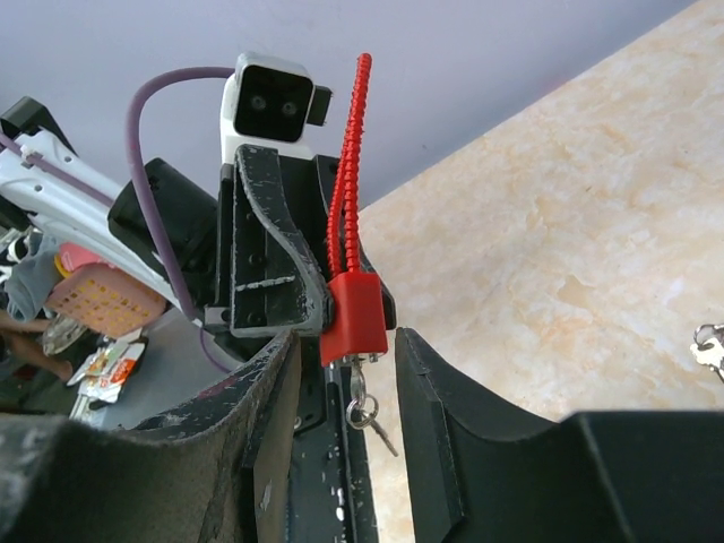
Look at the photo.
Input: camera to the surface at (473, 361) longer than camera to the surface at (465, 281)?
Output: nope
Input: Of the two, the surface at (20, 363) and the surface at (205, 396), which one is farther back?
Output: the surface at (20, 363)
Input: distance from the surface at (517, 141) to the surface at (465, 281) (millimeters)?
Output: 232 mm
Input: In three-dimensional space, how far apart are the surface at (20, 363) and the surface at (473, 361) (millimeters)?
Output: 3613 mm
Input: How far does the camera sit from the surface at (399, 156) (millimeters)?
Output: 738 mm
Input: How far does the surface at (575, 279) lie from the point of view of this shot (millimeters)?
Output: 421 mm
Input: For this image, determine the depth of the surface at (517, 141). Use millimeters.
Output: 599 mm
